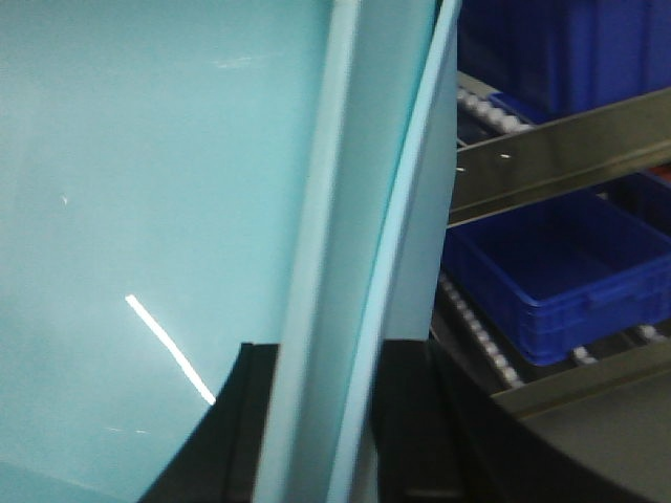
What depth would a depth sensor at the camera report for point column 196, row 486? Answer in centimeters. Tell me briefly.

Estimated at 7.0 cm.

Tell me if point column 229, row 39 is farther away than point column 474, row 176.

no

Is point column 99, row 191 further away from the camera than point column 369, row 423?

yes

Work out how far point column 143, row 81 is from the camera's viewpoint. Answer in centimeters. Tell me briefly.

Looks like 20.4 cm.

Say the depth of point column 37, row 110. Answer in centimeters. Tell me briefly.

Point column 37, row 110 sits about 21.0 cm away.

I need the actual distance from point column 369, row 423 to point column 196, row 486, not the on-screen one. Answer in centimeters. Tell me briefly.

3.5 cm or so.

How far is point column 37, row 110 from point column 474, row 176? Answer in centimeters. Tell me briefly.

Best guess: 47.4 cm.

